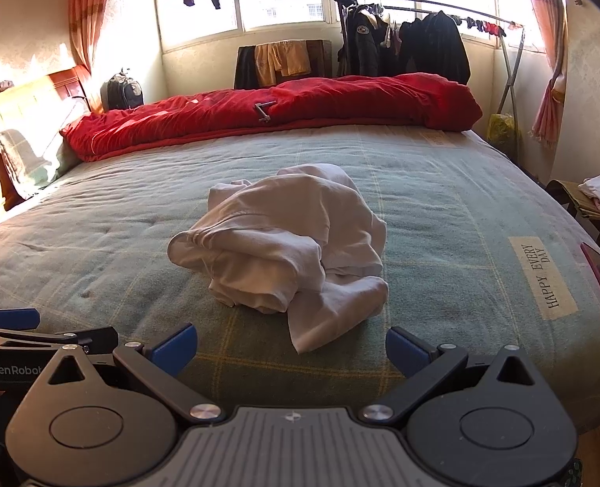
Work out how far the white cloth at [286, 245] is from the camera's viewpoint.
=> ~25.4cm
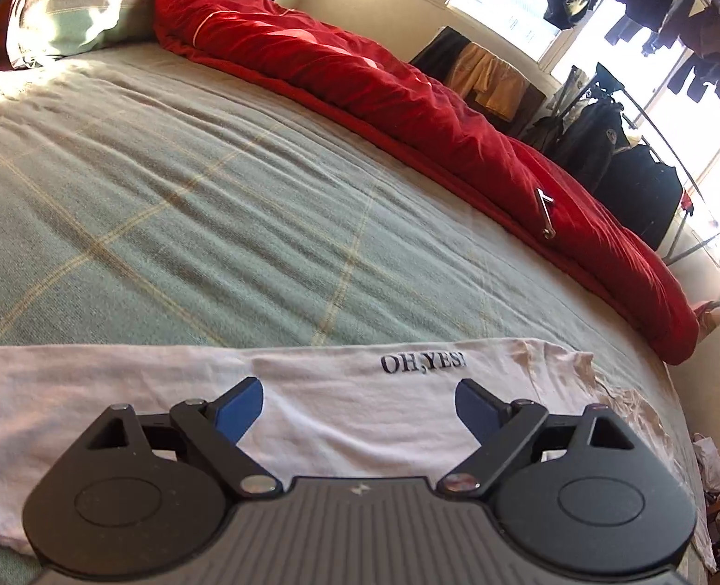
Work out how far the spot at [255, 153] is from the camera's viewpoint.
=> ~35.3cm
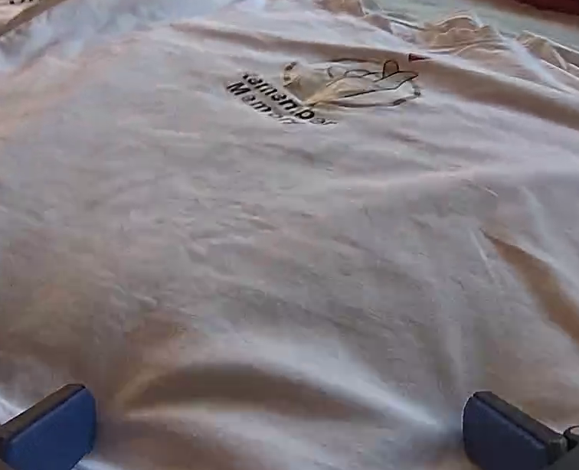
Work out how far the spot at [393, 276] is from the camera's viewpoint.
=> ~20.0cm
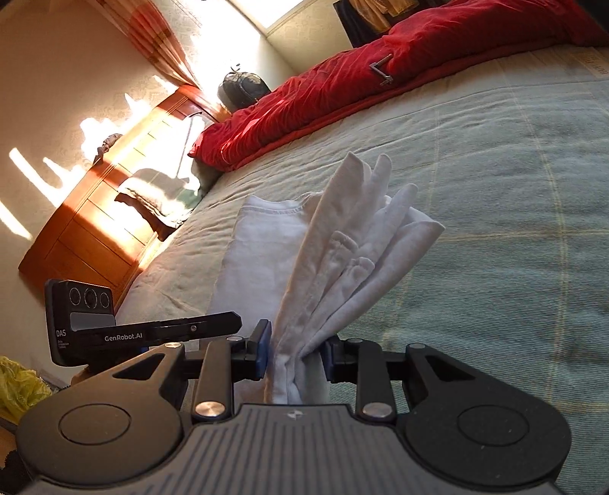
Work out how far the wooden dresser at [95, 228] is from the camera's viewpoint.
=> ~110.7cm
